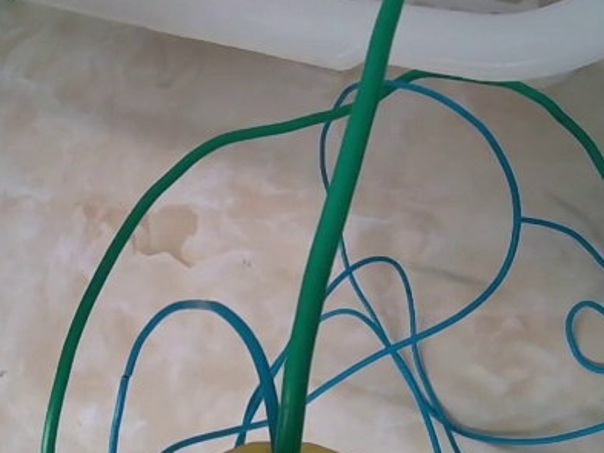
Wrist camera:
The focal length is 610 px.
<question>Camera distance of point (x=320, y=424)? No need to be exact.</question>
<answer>about 0.23 m</answer>
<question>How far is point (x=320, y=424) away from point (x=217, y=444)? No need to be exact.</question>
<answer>about 0.05 m</answer>
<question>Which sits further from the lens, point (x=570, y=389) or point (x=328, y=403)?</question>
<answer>point (x=328, y=403)</answer>
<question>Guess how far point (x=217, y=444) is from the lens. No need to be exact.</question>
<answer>about 0.25 m</answer>
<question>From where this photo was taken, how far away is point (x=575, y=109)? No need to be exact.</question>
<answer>about 0.21 m</answer>
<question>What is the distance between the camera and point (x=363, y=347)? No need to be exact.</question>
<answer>about 0.23 m</answer>
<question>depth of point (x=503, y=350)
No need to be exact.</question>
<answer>about 0.21 m</answer>
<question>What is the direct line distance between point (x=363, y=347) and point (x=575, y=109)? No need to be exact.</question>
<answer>about 0.11 m</answer>
